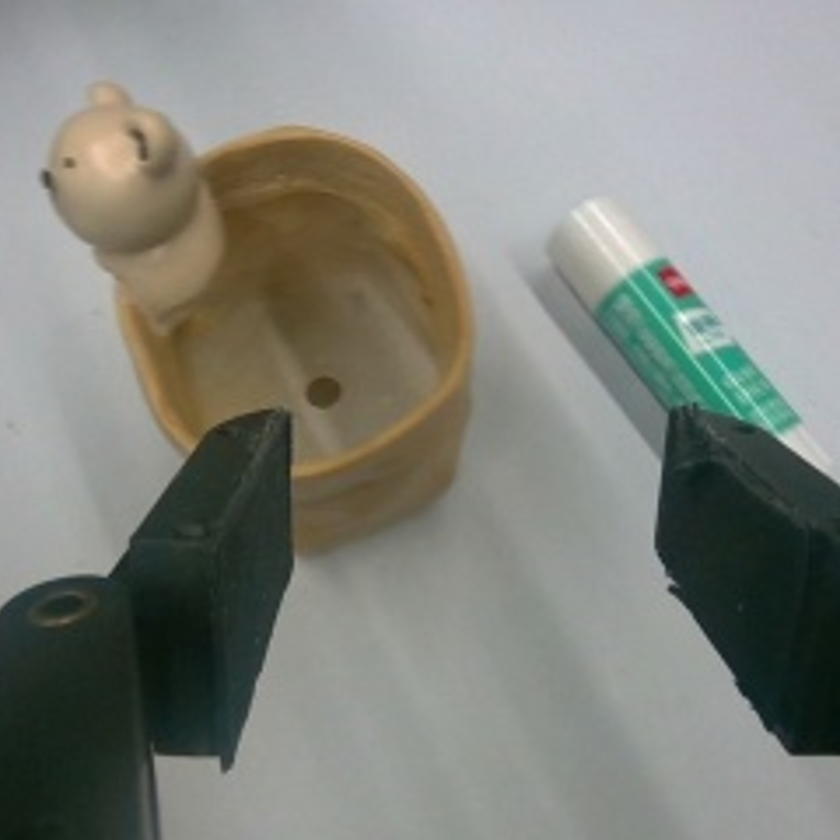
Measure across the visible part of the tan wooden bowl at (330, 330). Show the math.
Physical size ≈ 6.3 cm
Opposite edges: (156, 408), (457, 258)
Apparent size = √((457 − 156)² + (408 − 258)²) = 336 px
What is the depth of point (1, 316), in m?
0.234
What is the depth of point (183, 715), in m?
0.071
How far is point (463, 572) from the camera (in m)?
0.201
